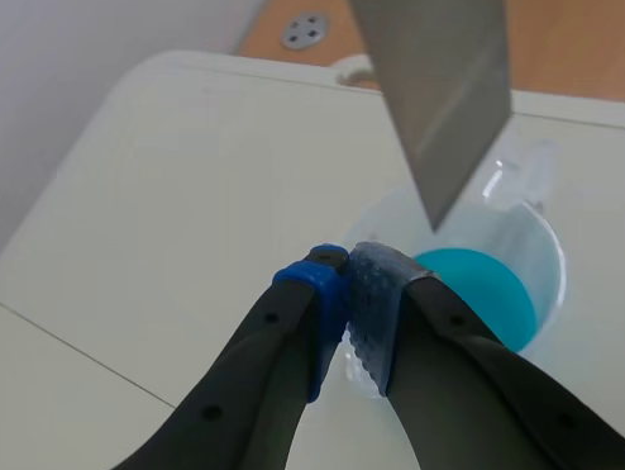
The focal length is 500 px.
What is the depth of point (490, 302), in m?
0.26
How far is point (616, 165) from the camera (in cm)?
28.7
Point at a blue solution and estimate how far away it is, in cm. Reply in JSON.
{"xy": [478, 278], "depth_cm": 26.1}
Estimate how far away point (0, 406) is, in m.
0.37
